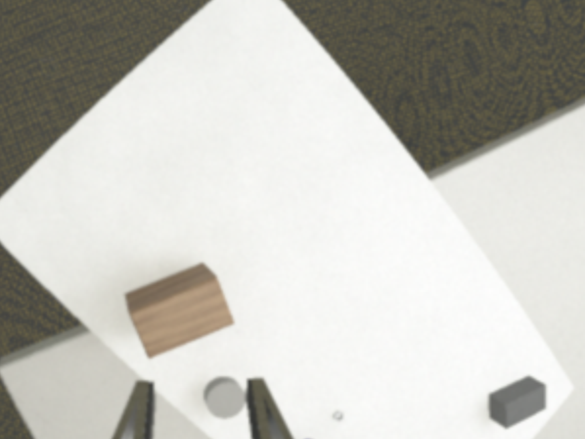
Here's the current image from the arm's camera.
Which is closest to the camera between point 280,73 and the block at 179,310? -> The block at 179,310 is the nearer one.
Depth estimate for the cap at 224,396, please. -> I'd say 486 mm.
Which sits closer to the camera, point 435,275 or point 124,234, in this frame? -> That would be point 124,234.
